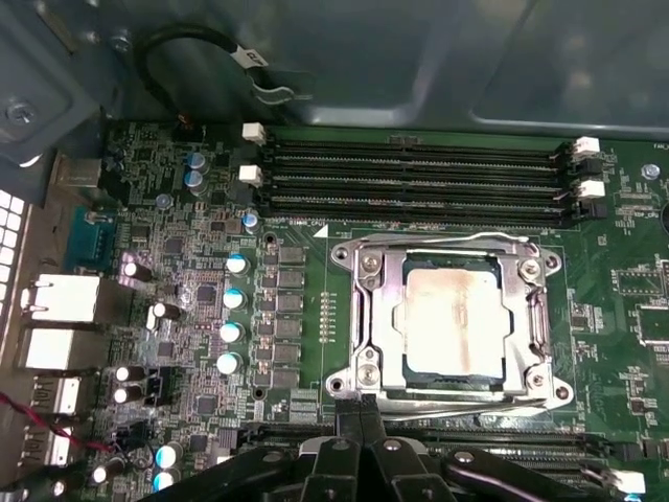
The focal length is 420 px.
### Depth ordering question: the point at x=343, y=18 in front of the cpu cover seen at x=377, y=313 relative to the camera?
Yes

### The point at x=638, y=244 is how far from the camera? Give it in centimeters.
Approximately 18.8 cm

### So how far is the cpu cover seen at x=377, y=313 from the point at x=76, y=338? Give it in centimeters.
Approximately 11.5 cm

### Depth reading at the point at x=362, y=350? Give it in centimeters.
Approximately 17.2 cm

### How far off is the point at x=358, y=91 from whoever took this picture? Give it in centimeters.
Approximately 17.9 cm

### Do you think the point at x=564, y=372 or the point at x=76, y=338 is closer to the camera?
The point at x=76, y=338

